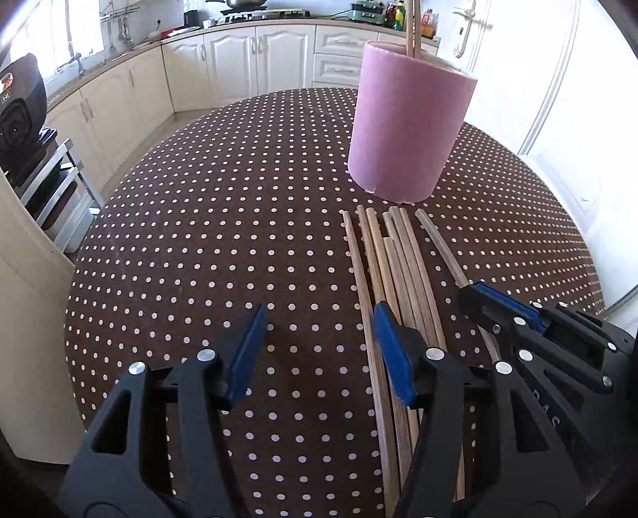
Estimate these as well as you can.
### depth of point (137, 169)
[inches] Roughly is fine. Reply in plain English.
Relative to the camera, point (137, 169) sits at a depth of 8 inches.

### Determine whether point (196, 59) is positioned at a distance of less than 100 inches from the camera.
Yes.

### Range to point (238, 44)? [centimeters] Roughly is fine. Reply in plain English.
The estimated depth of point (238, 44) from the camera is 117 centimeters.

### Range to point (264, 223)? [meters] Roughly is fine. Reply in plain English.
In camera coordinates, point (264, 223) has a depth of 0.16 meters.

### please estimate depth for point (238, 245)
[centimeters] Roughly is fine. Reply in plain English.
Point (238, 245) sits 15 centimeters from the camera.

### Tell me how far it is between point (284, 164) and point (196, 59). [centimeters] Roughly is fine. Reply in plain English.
Point (196, 59) lies at a distance from point (284, 164) of about 185 centimeters.

